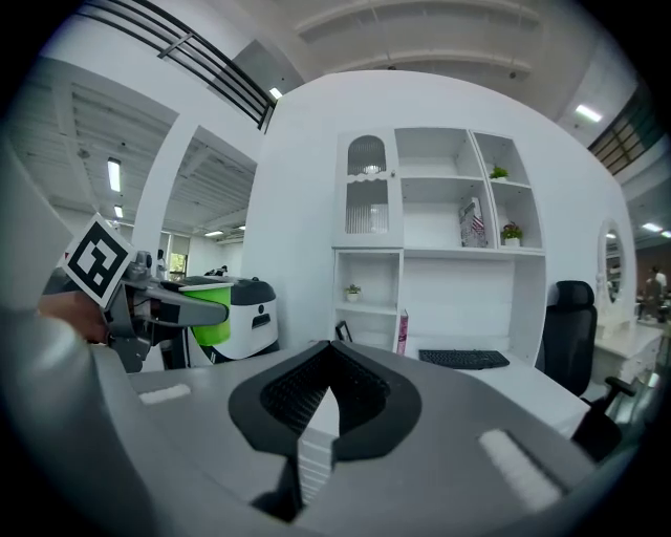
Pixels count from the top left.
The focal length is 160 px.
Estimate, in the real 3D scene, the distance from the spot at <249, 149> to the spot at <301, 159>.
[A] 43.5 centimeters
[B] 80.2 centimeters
B
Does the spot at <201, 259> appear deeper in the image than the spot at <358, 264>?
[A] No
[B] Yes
B
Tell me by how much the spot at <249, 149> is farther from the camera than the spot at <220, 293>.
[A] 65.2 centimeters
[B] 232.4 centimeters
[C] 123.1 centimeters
C
